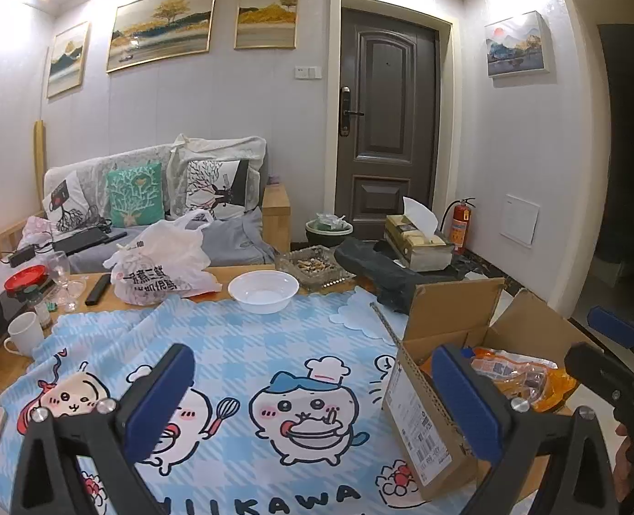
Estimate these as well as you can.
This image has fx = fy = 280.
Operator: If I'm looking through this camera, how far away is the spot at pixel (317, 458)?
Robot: 10.0 in
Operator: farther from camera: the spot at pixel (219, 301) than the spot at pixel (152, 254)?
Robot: Yes
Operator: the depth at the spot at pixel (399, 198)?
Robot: 87.6 in
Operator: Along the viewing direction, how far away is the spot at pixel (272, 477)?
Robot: 9.0 in
